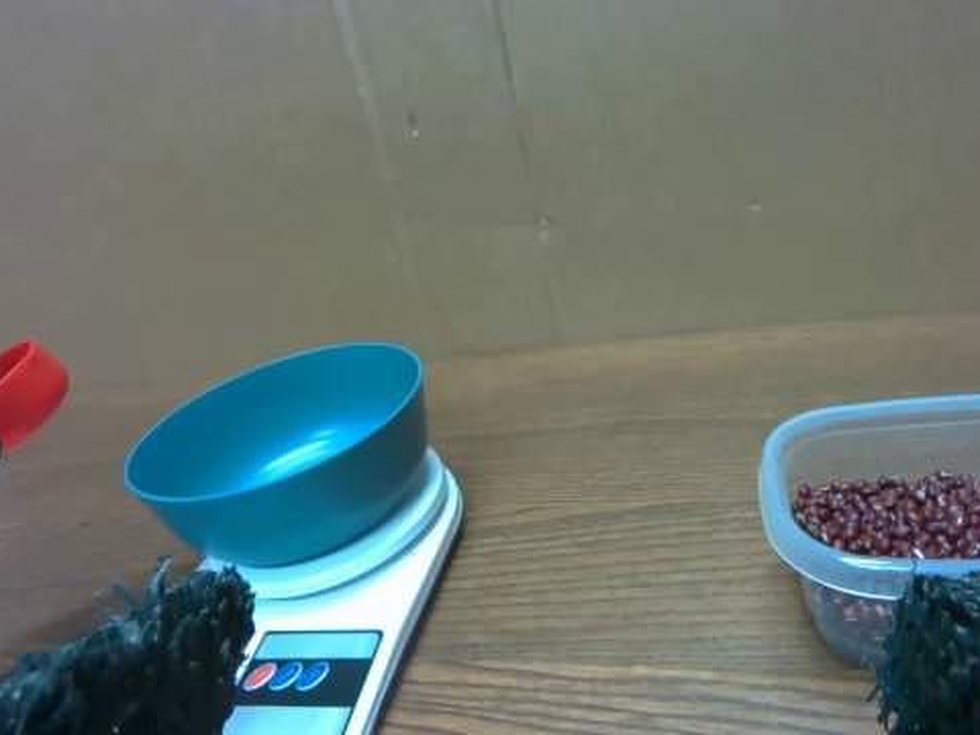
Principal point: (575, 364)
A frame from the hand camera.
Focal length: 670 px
> vector from the fingertips to the red cup, camera axes (x right, y down, z forward), in centimetres?
-26.7, -1.9, 21.4
